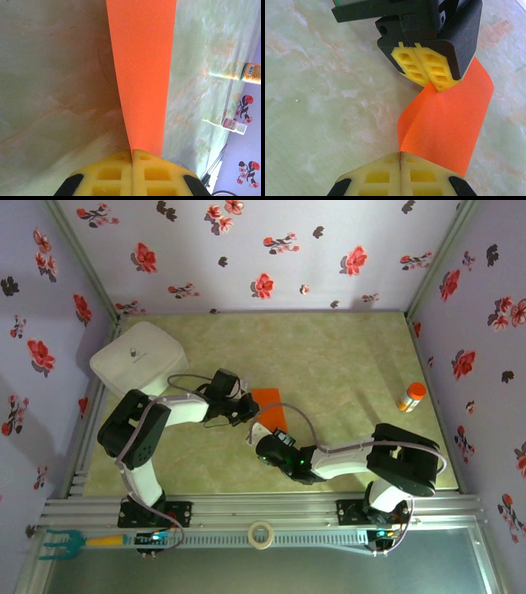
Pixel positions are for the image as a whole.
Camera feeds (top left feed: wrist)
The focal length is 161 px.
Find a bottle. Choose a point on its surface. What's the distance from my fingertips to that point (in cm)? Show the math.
Where the fingertips would meet: pixel (132, 148), depth ≈ 9.5 cm
Bottle: pixel (250, 72), depth ≈ 41.6 cm
Forward = object depth − fingertip depth = 41.6 − 9.5 = 32.1 cm
Right of the fingertips ≈ 31.5 cm
Down from the fingertips ≈ -9.5 cm
Total distance = √(forward² + right² + down²) = √(32.1² + 31.5² + (-9.5)²) = 46.0 cm
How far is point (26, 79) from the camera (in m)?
0.067
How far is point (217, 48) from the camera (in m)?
0.232
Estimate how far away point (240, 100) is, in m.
0.582
